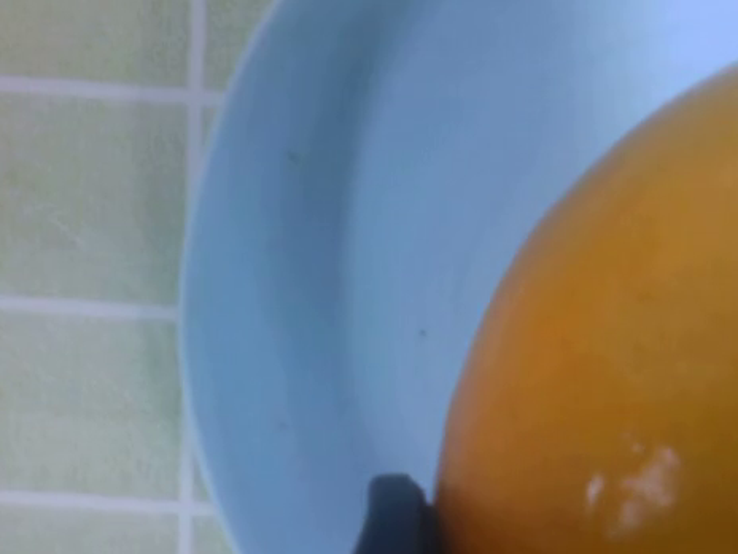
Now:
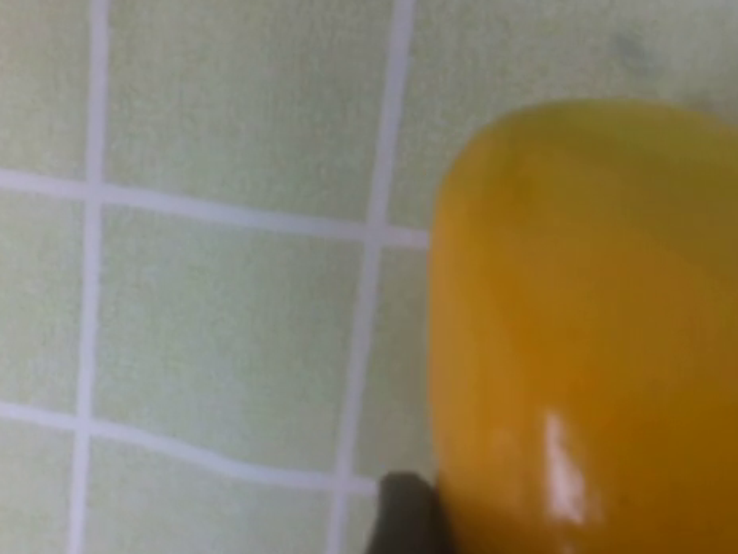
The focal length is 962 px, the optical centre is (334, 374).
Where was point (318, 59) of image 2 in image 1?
out of view
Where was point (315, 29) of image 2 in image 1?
out of view
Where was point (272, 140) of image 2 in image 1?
out of view
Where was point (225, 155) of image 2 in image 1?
out of view
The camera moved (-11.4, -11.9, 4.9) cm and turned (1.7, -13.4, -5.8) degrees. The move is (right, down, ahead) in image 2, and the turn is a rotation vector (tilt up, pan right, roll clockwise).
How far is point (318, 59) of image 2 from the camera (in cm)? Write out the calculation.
In image 1: out of view, so can't triangulate
Estimated depth ≈ 17.7 cm
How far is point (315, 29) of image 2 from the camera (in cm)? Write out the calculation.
In image 1: out of view, so can't triangulate
Estimated depth ≈ 17.7 cm
